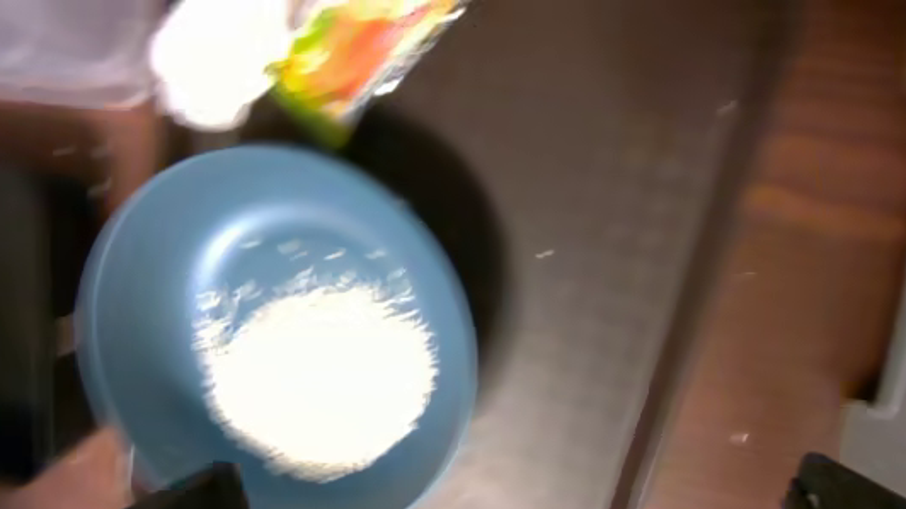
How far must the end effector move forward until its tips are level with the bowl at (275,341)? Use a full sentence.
The along-axis distance from the fingertips to the bowl at (275,341) works out to 0.206 m.
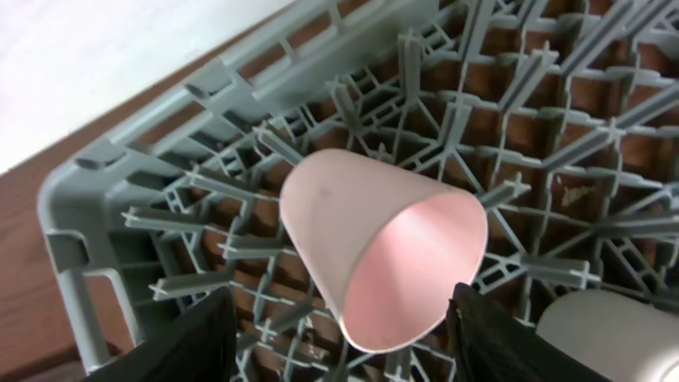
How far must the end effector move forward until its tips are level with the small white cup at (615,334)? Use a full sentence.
The along-axis distance from the fingertips to the small white cup at (615,334) works out to 0.061 m.
